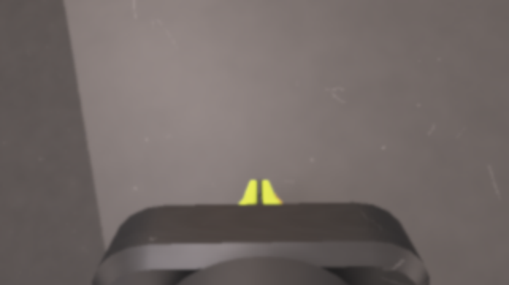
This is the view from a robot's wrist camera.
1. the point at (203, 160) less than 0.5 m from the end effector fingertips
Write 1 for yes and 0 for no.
1
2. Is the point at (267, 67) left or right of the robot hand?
right
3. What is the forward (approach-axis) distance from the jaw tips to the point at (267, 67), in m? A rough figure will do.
0.32
